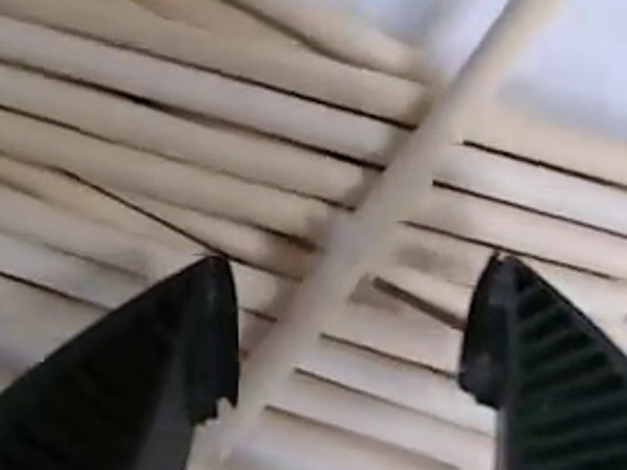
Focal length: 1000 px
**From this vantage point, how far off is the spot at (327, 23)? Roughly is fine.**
15 centimetres

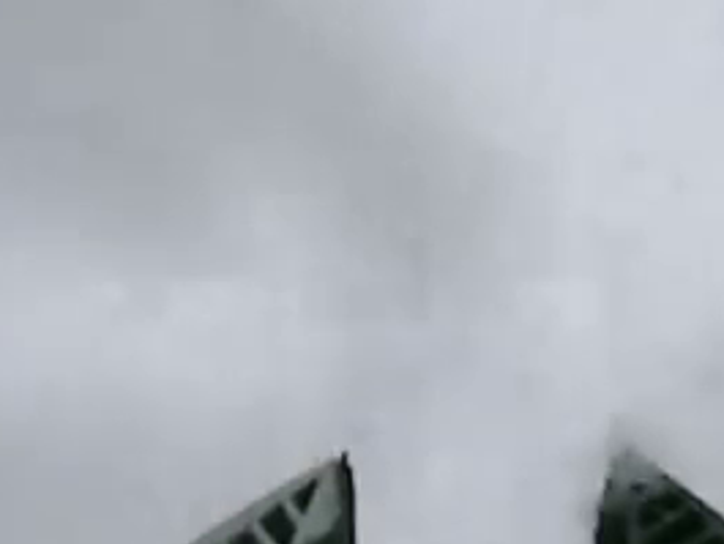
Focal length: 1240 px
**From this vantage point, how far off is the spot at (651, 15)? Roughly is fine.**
13 centimetres

